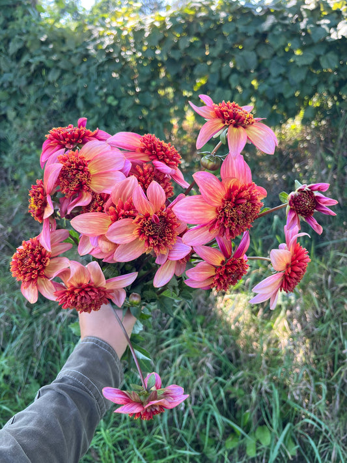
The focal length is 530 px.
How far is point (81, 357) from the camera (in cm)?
75.1
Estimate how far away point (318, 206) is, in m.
0.645
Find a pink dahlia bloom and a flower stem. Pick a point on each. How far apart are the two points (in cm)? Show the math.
Pink dahlia bloom: at (221, 203), depth ≈ 60.8 cm
Flower stem: at (131, 348), depth ≈ 69.0 cm
Gap across the image ≈ 21.7 cm
Depth gap = 69.0 - 60.8 = 8.2 cm
Straight-line distance = √(gap across the image² + depth gap²) = √(21.7² + 8.2²) = 23.2 cm
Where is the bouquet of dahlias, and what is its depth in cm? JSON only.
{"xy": [156, 225], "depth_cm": 60.7}
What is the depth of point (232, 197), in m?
0.600
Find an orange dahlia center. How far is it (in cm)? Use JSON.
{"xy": [83, 297], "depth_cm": 62.7}
